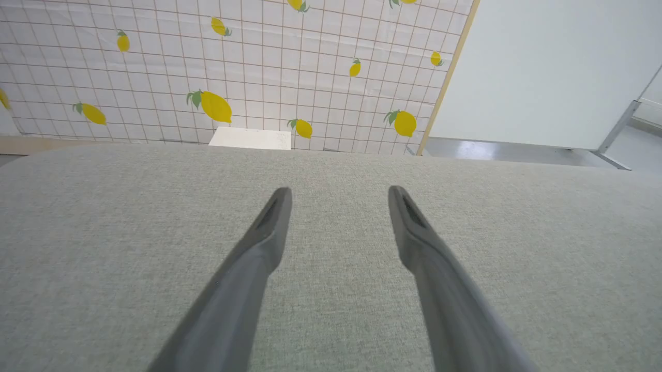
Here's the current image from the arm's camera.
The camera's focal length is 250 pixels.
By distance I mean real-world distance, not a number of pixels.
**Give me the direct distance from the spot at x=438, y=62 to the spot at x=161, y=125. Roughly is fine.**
84 centimetres

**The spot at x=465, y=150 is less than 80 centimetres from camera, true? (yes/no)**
No

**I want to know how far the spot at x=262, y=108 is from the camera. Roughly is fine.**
76 centimetres

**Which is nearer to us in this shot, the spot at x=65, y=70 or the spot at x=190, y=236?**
The spot at x=190, y=236

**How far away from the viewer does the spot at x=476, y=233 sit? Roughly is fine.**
22 centimetres

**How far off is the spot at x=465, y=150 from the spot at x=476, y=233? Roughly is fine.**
105 centimetres

